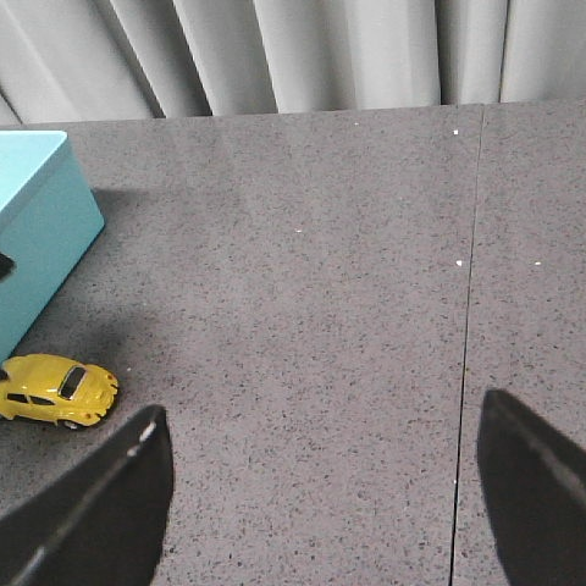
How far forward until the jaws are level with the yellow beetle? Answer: Close to 0.268 m.
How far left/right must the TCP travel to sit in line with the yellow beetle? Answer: Should be 0.186 m left.
